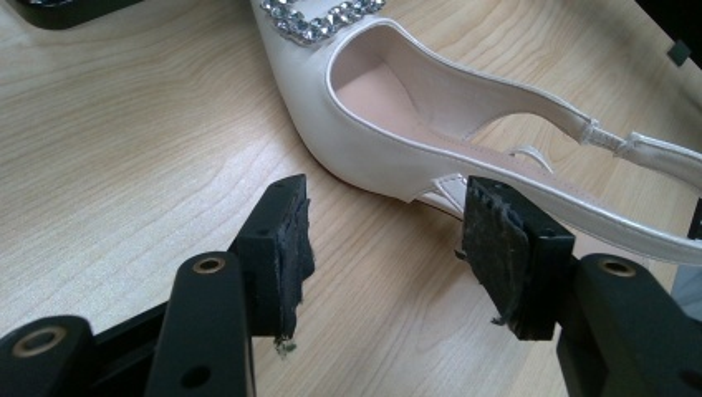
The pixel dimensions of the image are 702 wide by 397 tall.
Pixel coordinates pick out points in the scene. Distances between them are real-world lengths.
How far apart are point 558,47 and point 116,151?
1.143 ft

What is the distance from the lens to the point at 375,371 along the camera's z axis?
16.3 cm

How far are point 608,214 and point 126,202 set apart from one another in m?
0.174

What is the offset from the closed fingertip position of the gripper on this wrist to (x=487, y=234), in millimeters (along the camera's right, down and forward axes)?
(26, 7, -18)

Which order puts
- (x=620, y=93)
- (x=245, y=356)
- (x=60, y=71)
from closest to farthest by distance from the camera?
(x=245, y=356) < (x=60, y=71) < (x=620, y=93)

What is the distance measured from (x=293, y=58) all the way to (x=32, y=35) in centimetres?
11.7

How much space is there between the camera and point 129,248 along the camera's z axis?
145 millimetres

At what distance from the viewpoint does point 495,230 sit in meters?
0.089

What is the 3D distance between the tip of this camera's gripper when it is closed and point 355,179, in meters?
0.066

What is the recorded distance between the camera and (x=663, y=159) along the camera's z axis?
12.7 cm

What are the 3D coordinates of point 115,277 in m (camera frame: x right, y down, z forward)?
(-0.093, 0.031, 0.140)

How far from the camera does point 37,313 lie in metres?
0.128

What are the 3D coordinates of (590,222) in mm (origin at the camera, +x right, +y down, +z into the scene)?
(67, 7, 100)

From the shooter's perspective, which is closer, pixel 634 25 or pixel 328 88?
pixel 328 88

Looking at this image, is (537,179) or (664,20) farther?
(664,20)

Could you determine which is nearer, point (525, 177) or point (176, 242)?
point (525, 177)

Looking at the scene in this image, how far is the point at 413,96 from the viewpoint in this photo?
20.5 centimetres

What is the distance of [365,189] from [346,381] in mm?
89

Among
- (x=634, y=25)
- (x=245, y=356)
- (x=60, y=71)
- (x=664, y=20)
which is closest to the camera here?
(x=245, y=356)

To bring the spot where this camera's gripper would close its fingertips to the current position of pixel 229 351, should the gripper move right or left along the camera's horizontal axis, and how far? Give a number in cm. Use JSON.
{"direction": "left", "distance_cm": 2.7}

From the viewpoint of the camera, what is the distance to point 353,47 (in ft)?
0.617

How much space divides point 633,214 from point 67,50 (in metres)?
0.372

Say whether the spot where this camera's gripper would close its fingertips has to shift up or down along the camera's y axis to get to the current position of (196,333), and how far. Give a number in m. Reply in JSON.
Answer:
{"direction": "down", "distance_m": 0.018}

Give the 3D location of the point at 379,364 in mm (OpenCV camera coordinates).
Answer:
(13, 77, 165)

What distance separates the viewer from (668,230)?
0.922 feet

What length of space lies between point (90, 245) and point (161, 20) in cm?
12.1

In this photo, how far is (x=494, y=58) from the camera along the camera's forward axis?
27.7 cm
